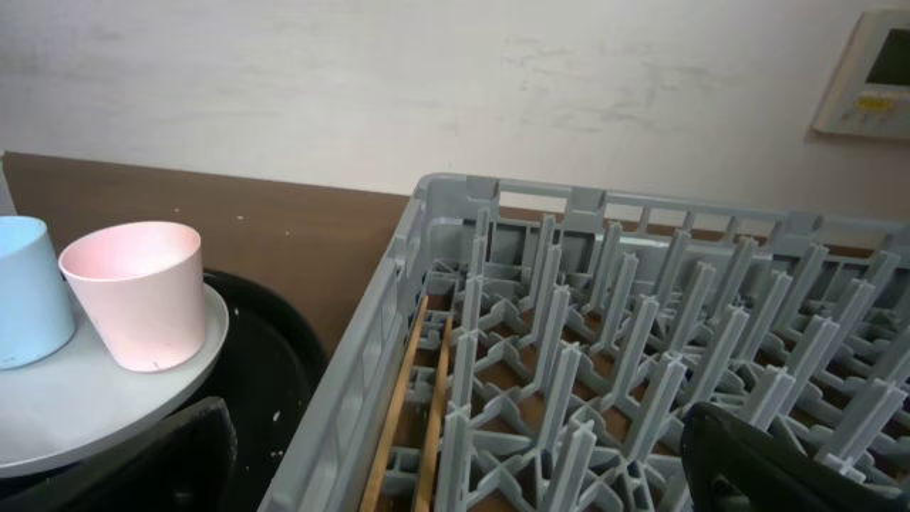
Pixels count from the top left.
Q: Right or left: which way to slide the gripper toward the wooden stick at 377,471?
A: Left.
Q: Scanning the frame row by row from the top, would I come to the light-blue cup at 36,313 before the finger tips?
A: Yes.
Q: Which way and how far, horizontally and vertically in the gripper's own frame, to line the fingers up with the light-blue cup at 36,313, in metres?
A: Left: 0.279 m, then down: 0.092 m.
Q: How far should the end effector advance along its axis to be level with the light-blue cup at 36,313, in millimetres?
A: Around 188 mm.
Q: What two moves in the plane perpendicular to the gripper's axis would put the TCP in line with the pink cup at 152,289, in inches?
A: Left: 7.1 in, then down: 2.4 in.
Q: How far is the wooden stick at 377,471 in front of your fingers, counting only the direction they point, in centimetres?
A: Around 10.5 cm.
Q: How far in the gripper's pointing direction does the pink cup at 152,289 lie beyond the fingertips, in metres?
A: Around 0.169 m.
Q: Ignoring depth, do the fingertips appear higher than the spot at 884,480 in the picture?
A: Yes.
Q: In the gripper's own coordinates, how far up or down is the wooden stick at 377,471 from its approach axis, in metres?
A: Down: 0.138 m.
